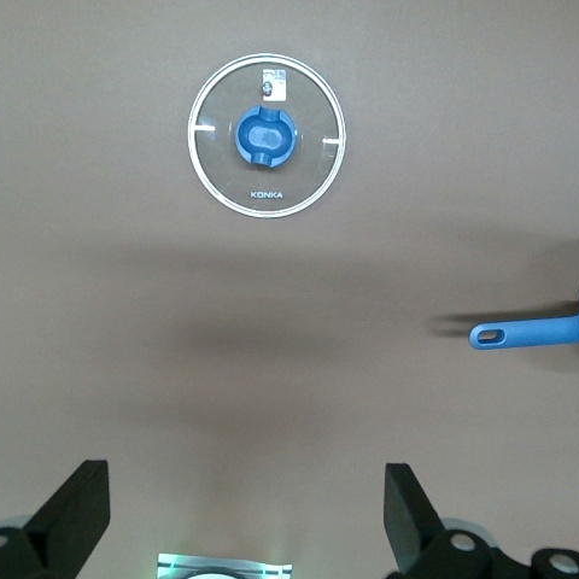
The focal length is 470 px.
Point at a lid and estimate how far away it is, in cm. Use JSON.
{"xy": [265, 120], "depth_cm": 46.1}
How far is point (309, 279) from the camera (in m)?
0.558
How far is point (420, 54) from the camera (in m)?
0.493
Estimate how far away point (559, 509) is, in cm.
65.8
